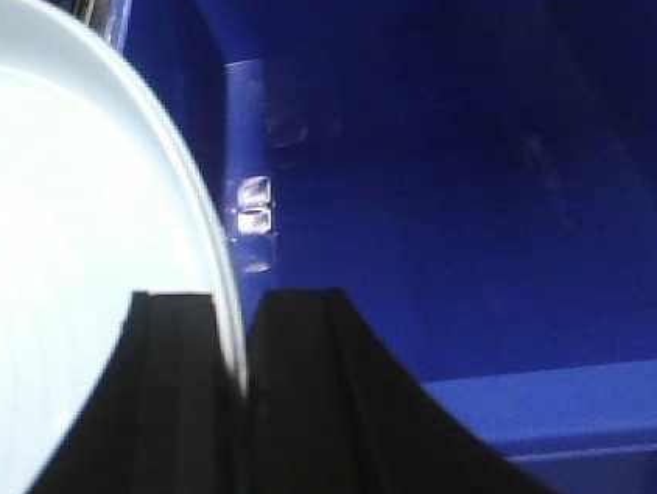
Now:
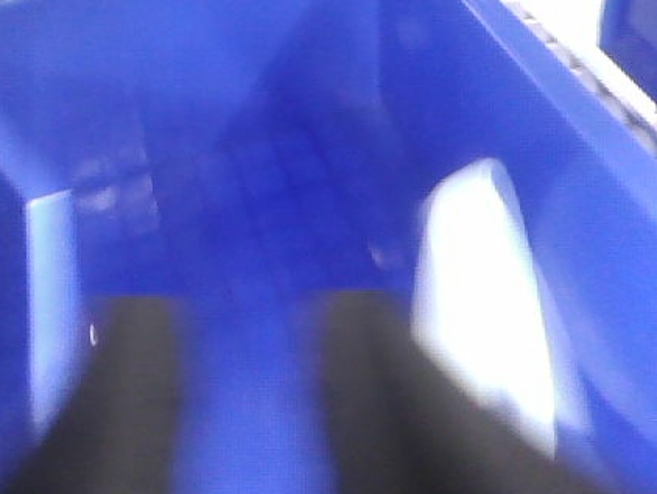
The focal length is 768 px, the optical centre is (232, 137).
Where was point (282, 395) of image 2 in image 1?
[425, 211]
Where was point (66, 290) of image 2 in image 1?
[253, 127]
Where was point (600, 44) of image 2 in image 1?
out of view
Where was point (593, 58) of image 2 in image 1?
out of view
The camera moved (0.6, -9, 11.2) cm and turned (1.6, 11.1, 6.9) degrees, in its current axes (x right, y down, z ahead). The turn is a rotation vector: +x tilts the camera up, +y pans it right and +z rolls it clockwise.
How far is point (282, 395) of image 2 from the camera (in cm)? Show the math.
Match in image 1: (425, 211)
Lens distortion: small
With the camera's turn undone = (425, 211) rotated by (-1.6, -11.1, -6.9) degrees = (281, 216)
Disparity in y = 216 - 395 = -179 px
Pixels from centre = 216 - 137 = 79 px
Depth = (focal length * move down - pixels from centre * move ahead) / disparity = (768 * (-9) - 79 * 11.2) / (-179) = (-6912 - 884.8) / (-179) = -7796.8 / (-179) = 43.6 cm
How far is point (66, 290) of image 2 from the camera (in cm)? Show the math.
Match in image 1: (253, 127)
Lens distortion: small
With the camera's turn undone = (253, 127) rotated by (-1.6, -11.1, -6.9) degrees = (103, 155)
Disparity in y = 155 - 290 = -135 px
Pixels from centre = 155 - 137 = 18 px
Depth = (focal length * move down - pixels from centre * move ahead) / disparity = (768 * (-9) - 18 * 11.2) / (-135) = (-6912 - 201.6) / (-135) = -7113.6 / (-135) = 52.7 cm
